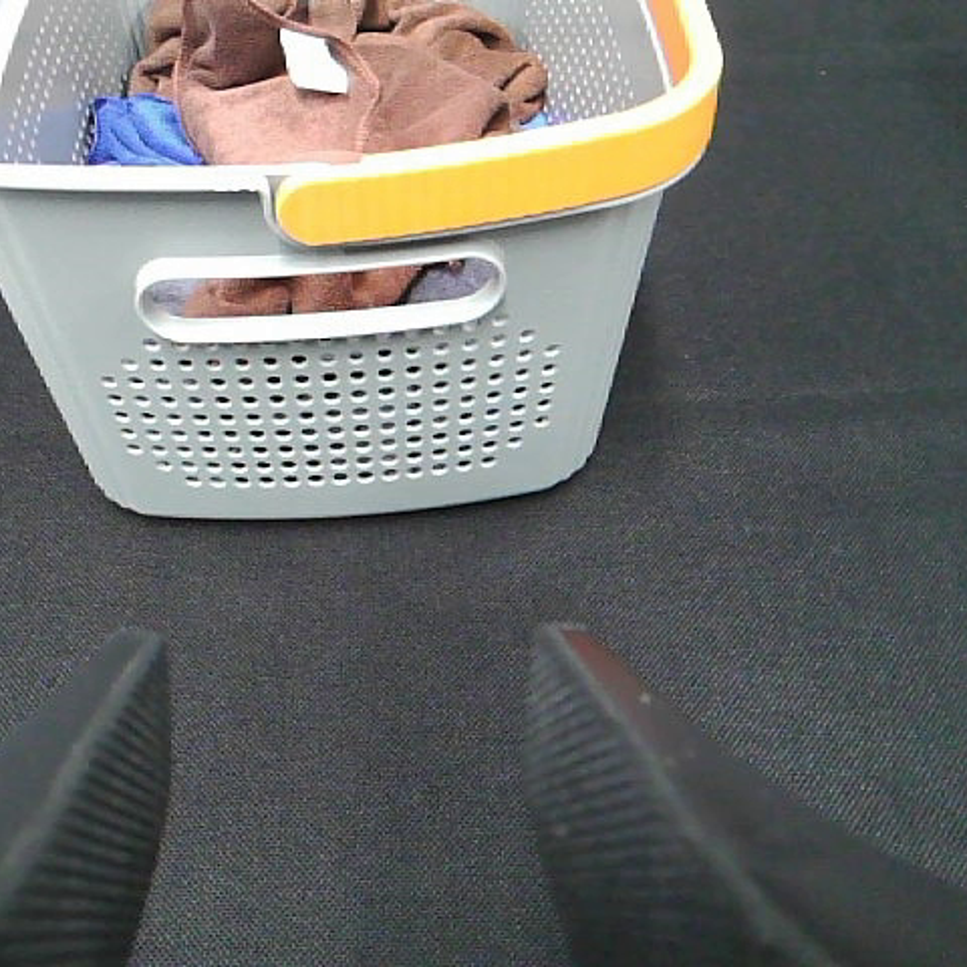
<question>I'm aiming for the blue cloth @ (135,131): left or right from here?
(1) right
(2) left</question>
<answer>(2) left</answer>
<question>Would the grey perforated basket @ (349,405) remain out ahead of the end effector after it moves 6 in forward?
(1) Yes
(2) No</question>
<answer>(1) Yes</answer>
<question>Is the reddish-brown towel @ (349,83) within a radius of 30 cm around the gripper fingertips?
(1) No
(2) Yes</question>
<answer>(1) No</answer>
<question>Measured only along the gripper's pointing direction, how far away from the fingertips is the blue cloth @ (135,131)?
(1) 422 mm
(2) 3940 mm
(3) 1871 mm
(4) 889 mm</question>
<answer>(1) 422 mm</answer>
